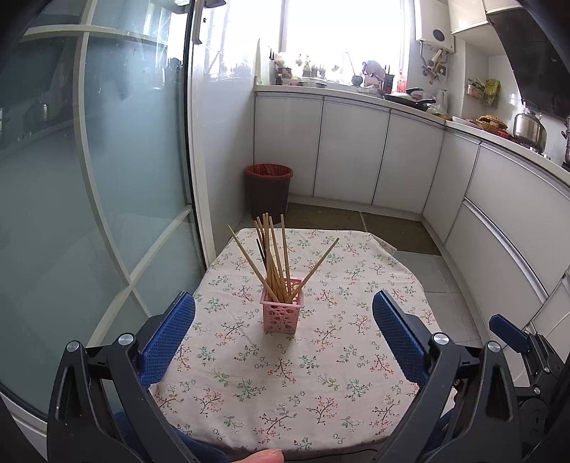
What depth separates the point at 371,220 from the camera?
1.384m

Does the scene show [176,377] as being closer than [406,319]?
No

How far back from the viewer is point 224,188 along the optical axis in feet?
3.220

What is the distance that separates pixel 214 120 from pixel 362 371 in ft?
2.986

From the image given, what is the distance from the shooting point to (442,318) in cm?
73.7

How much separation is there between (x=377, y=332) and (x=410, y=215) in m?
1.228

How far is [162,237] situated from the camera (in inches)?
15.11

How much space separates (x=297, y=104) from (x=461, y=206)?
1086mm

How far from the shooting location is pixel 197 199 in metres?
0.501

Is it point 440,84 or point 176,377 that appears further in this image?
point 440,84

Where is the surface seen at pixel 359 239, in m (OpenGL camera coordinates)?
(0.255, -0.020, -0.722)

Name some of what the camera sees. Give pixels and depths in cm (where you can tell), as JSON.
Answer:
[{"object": "floral cloth", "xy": [285, 374], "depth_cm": 35.4}, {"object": "frosted glass door", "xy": [89, 214]}, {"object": "pink perforated holder", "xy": [282, 311], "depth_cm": 39.4}, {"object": "red liner", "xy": [269, 170]}]

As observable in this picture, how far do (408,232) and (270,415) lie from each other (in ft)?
4.458

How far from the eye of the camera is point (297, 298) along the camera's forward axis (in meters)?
0.416

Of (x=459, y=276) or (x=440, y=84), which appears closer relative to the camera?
(x=459, y=276)

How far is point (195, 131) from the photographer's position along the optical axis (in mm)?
428

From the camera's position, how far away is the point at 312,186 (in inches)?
55.15

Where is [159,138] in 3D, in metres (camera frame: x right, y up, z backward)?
(-0.231, 0.176, -0.330)
